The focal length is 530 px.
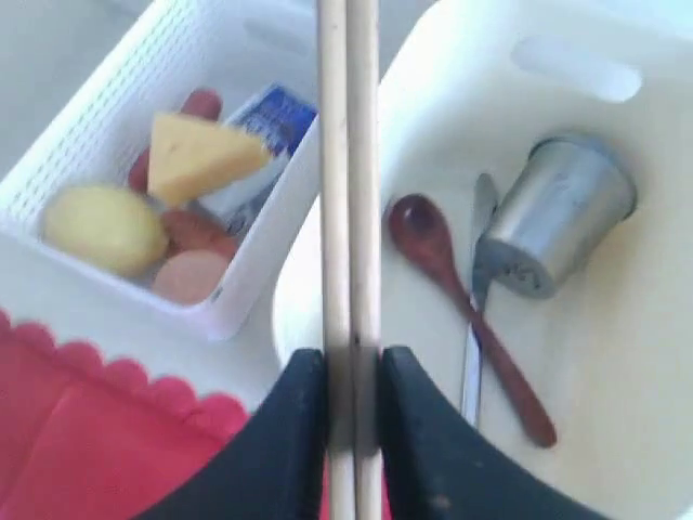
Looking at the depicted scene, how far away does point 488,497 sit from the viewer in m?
0.06

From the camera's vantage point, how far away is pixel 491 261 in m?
0.35

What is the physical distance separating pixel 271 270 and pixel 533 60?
8.41 inches

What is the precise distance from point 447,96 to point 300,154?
0.353 feet

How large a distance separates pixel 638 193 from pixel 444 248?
0.12m

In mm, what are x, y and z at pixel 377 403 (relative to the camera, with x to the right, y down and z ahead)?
(6, 28, 91)

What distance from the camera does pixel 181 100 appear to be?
43.0 centimetres

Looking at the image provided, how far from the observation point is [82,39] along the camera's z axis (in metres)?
0.48

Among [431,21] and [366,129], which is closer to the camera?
[366,129]

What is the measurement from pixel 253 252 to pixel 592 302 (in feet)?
0.73

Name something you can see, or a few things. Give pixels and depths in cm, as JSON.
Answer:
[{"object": "steel cup", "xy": [552, 228], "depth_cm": 32.6}, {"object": "cream bin", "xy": [606, 359], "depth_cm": 31.2}, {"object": "wooden chopsticks", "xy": [349, 163], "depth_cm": 11.4}, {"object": "dark wooden spoon", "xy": [455, 294], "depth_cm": 36.2}, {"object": "metal table knife", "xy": [471, 374], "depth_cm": 34.0}]

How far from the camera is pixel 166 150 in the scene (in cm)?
32.7

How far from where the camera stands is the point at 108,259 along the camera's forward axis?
32.6cm

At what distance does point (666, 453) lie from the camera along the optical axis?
0.25 m

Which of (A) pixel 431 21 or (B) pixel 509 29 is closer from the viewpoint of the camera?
(A) pixel 431 21

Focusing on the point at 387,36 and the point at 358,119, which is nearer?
the point at 358,119

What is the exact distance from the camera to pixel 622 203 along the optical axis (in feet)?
1.09

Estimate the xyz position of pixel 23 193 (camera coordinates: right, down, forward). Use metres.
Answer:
(-0.188, -0.027, 0.315)
